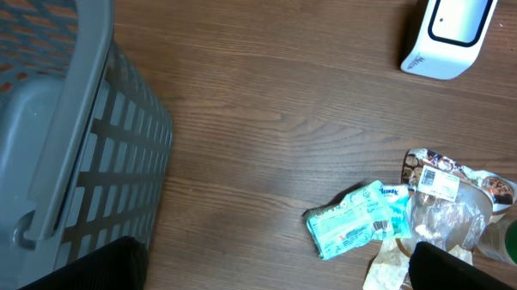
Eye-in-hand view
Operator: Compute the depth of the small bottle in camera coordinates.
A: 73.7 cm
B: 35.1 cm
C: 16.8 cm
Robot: B: 35.1 cm
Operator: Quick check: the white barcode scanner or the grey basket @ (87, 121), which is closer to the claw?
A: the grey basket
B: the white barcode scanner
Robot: A: the grey basket
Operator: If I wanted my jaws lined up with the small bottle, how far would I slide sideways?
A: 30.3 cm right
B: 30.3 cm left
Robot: A: 30.3 cm right
